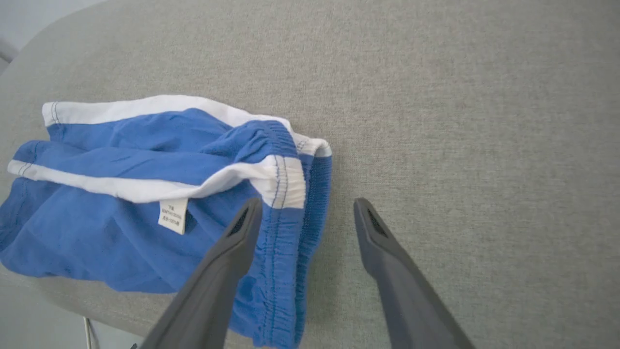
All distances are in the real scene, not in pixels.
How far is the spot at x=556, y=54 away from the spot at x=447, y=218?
5.9 inches
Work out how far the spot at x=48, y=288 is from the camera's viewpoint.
Around 8.3 inches.
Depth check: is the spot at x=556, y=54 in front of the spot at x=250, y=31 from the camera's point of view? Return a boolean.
true
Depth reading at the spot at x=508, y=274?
Approximately 5.0 inches.
